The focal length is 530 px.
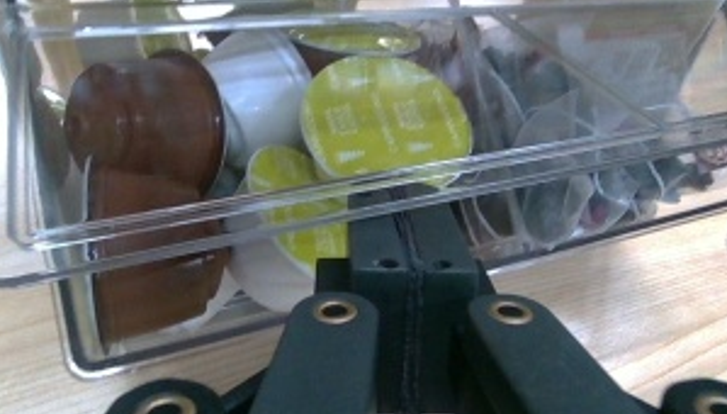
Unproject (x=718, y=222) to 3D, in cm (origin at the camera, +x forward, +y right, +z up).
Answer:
(30.8, 20.7, -0.9)

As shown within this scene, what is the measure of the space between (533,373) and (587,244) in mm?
117

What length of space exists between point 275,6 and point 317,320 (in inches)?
5.12

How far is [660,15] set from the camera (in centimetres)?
22.3

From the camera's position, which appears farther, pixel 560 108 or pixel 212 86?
pixel 560 108

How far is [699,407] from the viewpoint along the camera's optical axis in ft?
0.189

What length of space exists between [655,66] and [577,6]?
0.043 meters

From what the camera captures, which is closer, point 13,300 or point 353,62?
point 353,62

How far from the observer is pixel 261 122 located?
0.565 ft

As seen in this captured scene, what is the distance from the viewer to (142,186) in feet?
0.459

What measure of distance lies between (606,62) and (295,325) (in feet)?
0.638

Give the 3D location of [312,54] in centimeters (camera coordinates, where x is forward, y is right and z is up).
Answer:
(17.2, -1.6, 4.8)

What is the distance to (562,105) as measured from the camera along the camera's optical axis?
0.202 metres

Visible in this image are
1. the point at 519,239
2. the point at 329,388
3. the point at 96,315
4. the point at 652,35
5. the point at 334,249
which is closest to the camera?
the point at 329,388

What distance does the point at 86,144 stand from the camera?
0.151m

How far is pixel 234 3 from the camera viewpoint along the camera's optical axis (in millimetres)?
170

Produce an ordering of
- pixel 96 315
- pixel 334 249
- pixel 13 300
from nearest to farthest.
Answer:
1. pixel 96 315
2. pixel 334 249
3. pixel 13 300

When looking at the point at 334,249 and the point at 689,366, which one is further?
the point at 689,366

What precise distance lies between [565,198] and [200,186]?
11.8cm

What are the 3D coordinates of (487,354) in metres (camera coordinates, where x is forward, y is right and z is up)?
(0.069, 0.017, -0.020)

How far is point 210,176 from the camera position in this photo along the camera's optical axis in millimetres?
168

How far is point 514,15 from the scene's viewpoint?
0.679 ft
